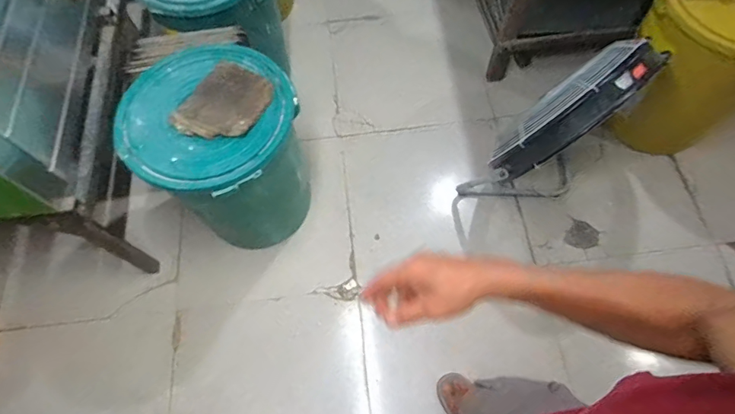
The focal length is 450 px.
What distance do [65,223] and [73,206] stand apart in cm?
12.1

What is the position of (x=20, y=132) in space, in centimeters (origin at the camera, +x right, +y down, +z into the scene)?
(-75.0, -16.2, 97.2)

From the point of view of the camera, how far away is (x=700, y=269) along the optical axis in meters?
1.459

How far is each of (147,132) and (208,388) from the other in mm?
764

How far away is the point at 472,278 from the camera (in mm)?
476

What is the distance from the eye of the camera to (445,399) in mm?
1290

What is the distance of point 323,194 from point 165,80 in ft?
1.951

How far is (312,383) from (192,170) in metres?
0.728

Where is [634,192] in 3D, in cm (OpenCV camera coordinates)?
(93.9, -4.9, 157.7)

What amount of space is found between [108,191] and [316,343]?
0.905 meters

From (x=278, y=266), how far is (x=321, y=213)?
22.5 cm

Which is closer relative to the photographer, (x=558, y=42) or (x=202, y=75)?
(x=202, y=75)

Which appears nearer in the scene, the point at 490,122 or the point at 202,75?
the point at 202,75

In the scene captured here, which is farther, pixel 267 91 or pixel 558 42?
pixel 558 42

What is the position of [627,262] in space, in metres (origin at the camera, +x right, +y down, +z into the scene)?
(0.855, 0.184, 1.477)

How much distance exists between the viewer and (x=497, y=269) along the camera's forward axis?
0.474 metres

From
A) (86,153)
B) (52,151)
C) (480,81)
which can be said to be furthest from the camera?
(480,81)

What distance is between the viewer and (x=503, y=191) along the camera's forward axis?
1.542 metres

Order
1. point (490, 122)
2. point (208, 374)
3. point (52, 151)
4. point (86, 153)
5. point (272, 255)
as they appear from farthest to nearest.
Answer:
point (490, 122), point (272, 255), point (208, 374), point (86, 153), point (52, 151)

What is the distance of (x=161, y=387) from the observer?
133.4cm

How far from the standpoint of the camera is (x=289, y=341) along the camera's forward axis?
54.90 inches

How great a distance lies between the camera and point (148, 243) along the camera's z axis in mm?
1528

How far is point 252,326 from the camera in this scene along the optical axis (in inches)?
56.28
